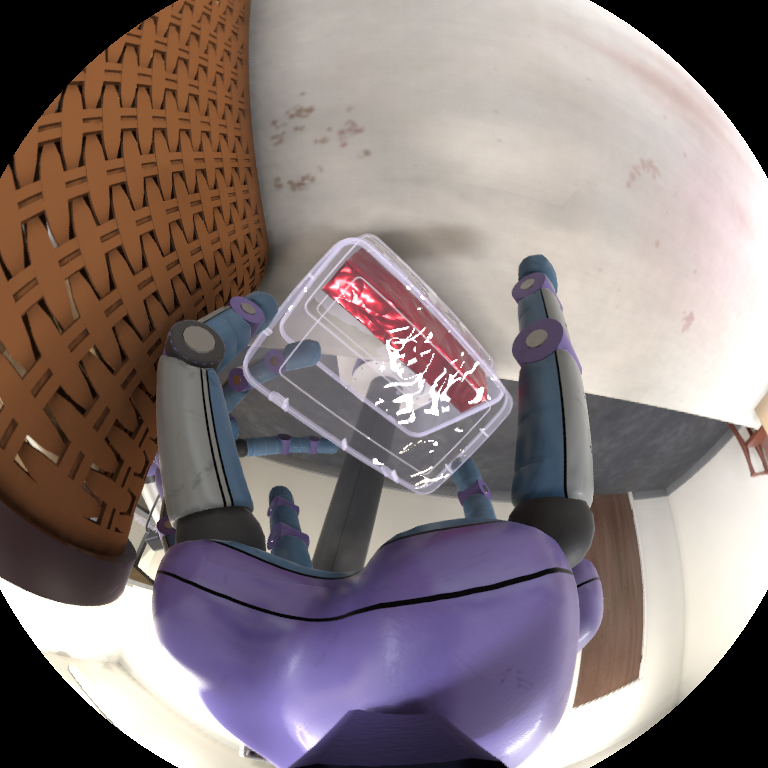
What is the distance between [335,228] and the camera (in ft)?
0.57

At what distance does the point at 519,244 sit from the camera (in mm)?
153

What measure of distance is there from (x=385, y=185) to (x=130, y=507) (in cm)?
24.0

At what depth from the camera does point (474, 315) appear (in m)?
0.20

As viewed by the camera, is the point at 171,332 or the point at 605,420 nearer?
the point at 171,332

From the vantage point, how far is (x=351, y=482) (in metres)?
0.75

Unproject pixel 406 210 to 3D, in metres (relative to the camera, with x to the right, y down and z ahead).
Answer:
(0.016, -0.121, 0.156)

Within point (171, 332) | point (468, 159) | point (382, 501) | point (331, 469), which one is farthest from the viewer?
point (331, 469)

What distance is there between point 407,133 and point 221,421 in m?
0.19

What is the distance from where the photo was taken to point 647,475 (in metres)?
1.47

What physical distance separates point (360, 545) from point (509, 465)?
1379 millimetres

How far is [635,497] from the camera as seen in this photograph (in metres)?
1.63

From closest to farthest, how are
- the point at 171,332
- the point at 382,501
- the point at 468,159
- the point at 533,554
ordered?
the point at 533,554
the point at 171,332
the point at 468,159
the point at 382,501

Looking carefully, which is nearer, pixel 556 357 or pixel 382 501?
pixel 556 357

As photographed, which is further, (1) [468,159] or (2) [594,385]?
(2) [594,385]

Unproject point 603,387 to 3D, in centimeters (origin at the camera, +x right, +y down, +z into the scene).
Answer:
(23.7, 0.4, 21.4)

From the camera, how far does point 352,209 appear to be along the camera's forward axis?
161 millimetres

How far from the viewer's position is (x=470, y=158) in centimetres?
12.0

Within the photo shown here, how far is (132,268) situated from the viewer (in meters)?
0.06

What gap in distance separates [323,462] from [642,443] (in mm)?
2566

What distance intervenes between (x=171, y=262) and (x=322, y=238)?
12.3 centimetres

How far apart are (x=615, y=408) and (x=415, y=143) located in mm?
1671

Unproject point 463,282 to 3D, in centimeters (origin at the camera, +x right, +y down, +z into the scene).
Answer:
(6.1, -7.8, 18.5)
